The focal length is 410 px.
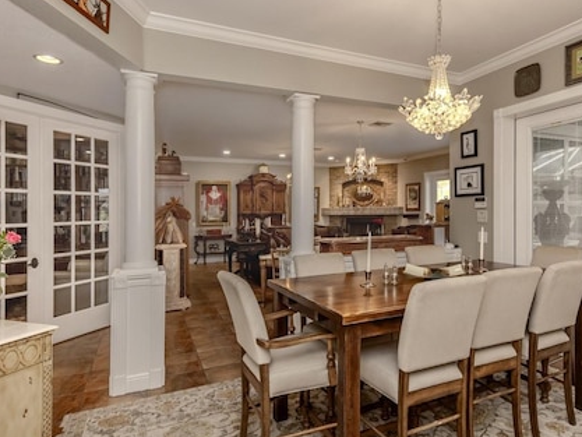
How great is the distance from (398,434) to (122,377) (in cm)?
219

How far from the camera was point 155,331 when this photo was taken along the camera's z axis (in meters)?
3.12

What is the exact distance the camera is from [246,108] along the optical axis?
5415 mm

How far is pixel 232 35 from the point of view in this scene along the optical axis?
3.42 meters

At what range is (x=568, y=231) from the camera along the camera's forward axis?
3267 mm

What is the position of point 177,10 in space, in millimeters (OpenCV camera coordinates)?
(-766, -1449, 3130)

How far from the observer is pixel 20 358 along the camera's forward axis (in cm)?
195

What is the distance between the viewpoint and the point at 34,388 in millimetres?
2008

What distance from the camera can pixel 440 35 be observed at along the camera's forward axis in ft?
10.5

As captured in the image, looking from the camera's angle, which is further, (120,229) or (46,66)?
(120,229)

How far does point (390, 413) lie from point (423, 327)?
1.06 m

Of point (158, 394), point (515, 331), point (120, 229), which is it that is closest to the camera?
point (515, 331)

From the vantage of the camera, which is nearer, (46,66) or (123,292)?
(123,292)

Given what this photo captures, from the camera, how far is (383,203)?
9922 millimetres

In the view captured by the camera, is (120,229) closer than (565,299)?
No

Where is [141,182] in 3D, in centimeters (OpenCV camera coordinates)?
(-107, -25, 321)

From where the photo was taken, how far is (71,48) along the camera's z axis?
11.0 ft

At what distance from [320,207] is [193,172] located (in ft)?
10.3

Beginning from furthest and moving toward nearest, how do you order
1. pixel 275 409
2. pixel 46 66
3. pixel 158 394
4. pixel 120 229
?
pixel 120 229, pixel 46 66, pixel 158 394, pixel 275 409

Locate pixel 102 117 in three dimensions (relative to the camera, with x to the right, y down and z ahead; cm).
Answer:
(-213, -113, 516)

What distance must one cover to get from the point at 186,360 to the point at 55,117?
274cm

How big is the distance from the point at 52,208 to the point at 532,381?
14.8 feet

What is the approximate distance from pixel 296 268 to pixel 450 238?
2.34 metres
